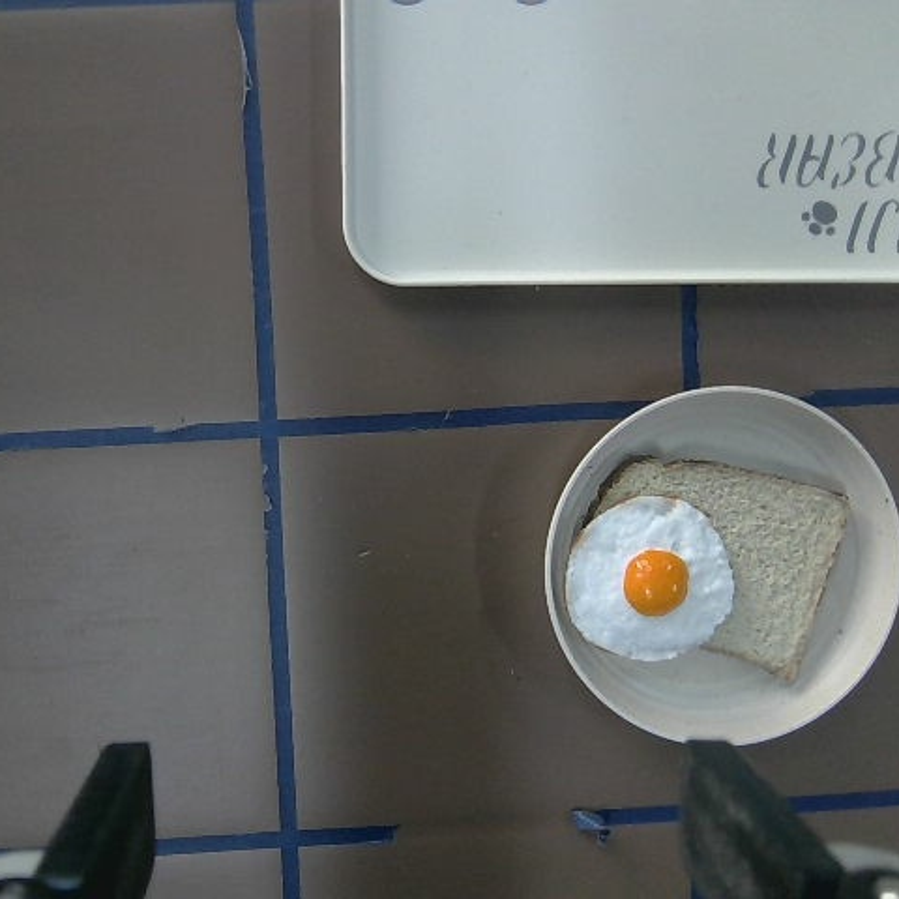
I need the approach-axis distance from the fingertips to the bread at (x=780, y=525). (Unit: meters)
Approx. 0.318 meters.
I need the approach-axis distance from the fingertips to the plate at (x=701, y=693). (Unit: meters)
Approx. 0.323 meters.
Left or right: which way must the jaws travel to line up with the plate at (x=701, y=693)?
right
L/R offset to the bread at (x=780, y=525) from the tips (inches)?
For the bread at (x=780, y=525): 9.0 inches to the right.
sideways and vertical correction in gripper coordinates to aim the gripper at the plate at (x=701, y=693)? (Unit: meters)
The in-plane displacement from the gripper axis to the plate at (x=701, y=693) amounts to 0.192 meters to the right and 0.115 meters down.
